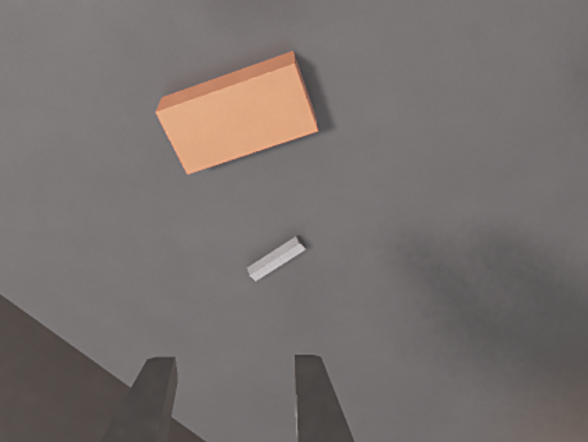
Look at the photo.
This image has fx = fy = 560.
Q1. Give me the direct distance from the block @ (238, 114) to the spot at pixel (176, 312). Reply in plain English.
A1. ~13.6 centimeters

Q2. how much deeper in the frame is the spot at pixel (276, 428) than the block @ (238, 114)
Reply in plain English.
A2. That's about 14.5 centimeters.

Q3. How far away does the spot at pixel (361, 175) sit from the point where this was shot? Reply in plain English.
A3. The spot at pixel (361, 175) sits about 28.1 centimeters away.

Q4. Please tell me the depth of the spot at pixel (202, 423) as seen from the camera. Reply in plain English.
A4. About 38.0 centimeters from the camera.

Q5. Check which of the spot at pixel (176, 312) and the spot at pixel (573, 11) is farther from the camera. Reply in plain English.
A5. That would be the spot at pixel (176, 312).

